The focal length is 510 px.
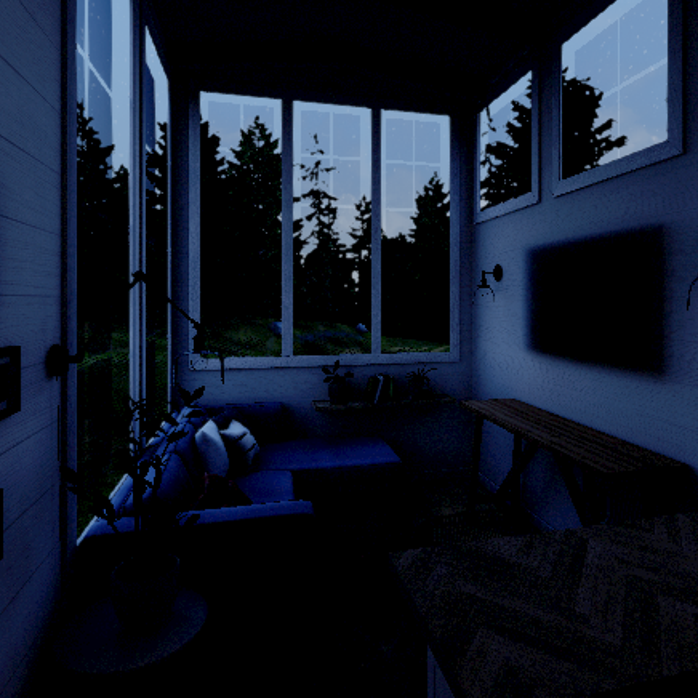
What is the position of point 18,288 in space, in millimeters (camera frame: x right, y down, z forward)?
(-977, -190, 1600)

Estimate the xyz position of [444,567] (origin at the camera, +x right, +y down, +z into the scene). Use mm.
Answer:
(258, 569, 1403)

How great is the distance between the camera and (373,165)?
4664mm

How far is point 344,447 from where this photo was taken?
174 inches

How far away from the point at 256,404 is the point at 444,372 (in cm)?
179

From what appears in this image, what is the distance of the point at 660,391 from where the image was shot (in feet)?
8.73

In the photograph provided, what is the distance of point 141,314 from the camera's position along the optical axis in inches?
130

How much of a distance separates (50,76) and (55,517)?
1545 millimetres

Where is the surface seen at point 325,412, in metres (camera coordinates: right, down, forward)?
(-0.19, 0.56, 4.84)

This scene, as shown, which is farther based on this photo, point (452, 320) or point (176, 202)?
point (452, 320)

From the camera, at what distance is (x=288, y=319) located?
4.67 meters

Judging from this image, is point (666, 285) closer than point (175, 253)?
Yes

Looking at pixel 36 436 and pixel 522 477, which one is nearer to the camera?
pixel 36 436

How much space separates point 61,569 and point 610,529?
1.88m

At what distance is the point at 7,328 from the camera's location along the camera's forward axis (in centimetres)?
154

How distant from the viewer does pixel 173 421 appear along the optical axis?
6.51 ft

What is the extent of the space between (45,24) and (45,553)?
5.84 feet

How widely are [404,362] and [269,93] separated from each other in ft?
9.00

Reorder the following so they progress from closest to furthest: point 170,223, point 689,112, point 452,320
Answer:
point 689,112, point 170,223, point 452,320

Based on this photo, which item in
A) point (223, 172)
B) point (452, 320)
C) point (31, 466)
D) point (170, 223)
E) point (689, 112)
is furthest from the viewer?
point (223, 172)

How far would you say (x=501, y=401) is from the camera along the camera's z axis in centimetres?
413

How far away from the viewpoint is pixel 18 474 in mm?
1656

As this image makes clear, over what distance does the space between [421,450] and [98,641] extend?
3526mm
